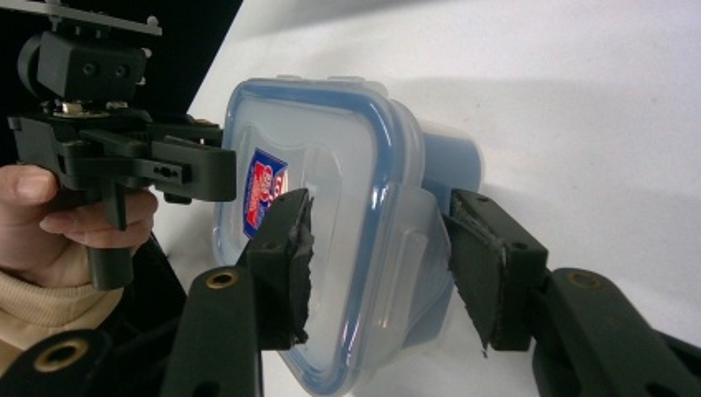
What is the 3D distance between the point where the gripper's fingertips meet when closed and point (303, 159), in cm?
3.3

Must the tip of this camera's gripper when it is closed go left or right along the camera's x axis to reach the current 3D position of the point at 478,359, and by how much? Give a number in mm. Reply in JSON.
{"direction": "right", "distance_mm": 36}

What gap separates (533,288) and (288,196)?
0.196 feet

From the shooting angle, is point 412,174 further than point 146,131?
No

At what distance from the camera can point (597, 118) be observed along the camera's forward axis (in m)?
0.12

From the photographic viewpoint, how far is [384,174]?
83mm

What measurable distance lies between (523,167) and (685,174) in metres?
0.05

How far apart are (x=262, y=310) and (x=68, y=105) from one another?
193 millimetres

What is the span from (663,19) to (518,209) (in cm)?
7.8

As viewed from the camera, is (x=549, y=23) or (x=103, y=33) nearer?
(x=549, y=23)

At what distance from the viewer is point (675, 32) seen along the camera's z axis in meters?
0.12

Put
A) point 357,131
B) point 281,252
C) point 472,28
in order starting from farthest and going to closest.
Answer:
point 472,28 → point 357,131 → point 281,252

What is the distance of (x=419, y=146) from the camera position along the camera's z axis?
87 mm

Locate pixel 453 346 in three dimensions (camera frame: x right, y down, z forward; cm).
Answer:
(3.9, 5.5, 13.3)

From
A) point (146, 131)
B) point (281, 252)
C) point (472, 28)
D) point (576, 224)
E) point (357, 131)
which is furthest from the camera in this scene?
point (146, 131)

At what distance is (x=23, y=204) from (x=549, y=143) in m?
0.24

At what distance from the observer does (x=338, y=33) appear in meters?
0.27

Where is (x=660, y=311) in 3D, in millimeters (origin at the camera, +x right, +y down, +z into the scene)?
(85, 31, 97)

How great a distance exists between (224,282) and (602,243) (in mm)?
111

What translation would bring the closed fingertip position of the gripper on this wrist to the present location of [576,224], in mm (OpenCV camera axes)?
(66, 2, 6)

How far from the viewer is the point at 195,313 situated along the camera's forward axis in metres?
0.06

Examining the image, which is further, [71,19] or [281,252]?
[71,19]

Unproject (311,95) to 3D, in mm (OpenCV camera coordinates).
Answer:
(-12, -33, 115)

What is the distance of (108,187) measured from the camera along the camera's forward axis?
176mm

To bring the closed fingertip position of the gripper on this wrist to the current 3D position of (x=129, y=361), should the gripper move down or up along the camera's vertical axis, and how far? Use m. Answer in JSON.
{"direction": "down", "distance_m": 0.020}

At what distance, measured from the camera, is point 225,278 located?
0.226 ft

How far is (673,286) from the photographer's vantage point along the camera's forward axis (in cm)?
9.7
